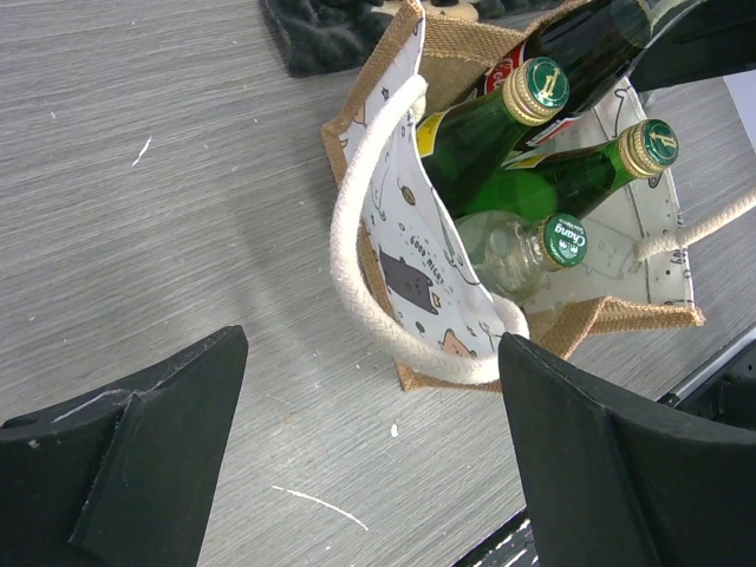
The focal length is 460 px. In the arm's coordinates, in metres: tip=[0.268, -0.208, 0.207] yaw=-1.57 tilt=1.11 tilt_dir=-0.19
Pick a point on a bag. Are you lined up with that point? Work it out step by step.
Bag: pixel (473, 49)
Going straight down, the gripper lands at: (368, 339)
Error right in the image ~ 0.079 m
Error up in the image ~ 0.171 m
Image right, in the arm's axes = (cos(yaw), sin(yaw)) = (cos(-1.57), sin(-1.57)) = (0.001, -1.000)
Image up, in the arm's axes = (-sin(yaw), cos(yaw)) = (1.000, 0.001)
Move = error right * image right + error up * image up = 0.079 * (0.001, -1.000) + 0.171 * (1.000, 0.001) = (0.171, -0.079) m
New position = tip + move = (0.268, -0.208) + (0.171, -0.079) = (0.439, -0.287) m
Length of the move = sqrt(0.171**2 + (-0.079)**2) = 0.188 m
Lined up (within 0.02 m)? 0.188 >= 0.02, so no
